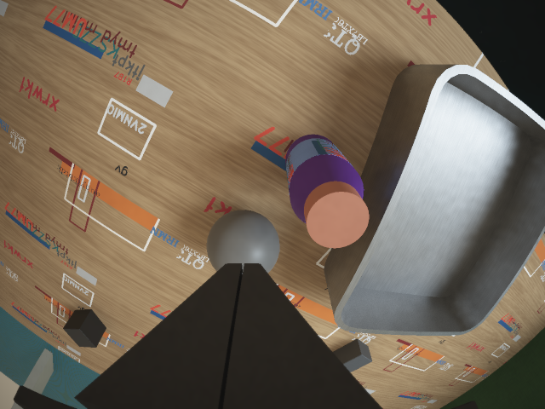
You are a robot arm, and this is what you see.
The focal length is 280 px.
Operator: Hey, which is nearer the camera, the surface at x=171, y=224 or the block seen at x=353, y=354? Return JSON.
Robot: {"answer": "surface at x=171, y=224"}
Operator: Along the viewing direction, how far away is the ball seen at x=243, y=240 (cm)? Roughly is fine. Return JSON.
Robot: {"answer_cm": 19}
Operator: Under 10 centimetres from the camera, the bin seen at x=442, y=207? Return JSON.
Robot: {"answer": false}
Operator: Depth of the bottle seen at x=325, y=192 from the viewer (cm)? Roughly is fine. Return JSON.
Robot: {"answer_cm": 12}
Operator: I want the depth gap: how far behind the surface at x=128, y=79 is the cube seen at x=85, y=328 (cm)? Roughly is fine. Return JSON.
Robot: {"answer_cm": 9}
